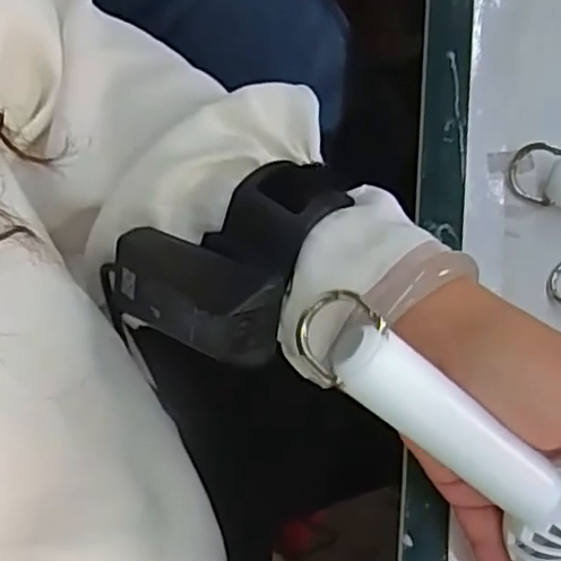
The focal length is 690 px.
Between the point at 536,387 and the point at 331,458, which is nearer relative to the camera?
the point at 536,387

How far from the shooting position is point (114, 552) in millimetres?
251

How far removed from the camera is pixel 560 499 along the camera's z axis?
0.751ft

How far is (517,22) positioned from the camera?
1.252 feet

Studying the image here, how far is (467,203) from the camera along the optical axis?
35.2 cm

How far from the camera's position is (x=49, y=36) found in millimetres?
299

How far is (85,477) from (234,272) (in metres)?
0.083

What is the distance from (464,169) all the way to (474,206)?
0.022 metres

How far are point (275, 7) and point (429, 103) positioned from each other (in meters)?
0.289

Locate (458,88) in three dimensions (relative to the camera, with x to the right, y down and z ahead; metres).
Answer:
(0.096, -0.100, 0.374)

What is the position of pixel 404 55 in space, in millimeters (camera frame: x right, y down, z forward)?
(186, -322, 1048)

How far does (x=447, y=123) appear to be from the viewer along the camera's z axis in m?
0.364

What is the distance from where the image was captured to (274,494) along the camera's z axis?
20.84 inches

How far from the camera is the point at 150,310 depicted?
9.99 inches

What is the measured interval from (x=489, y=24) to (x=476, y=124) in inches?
2.35

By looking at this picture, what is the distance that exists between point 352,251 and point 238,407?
29.1cm

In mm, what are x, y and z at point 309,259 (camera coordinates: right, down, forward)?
(12, -7, 256)

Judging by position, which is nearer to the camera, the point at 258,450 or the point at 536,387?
the point at 536,387

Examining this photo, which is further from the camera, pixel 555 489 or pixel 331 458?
pixel 331 458

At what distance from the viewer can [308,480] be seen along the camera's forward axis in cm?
53.1

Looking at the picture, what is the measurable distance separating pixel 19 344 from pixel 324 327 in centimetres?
9.9
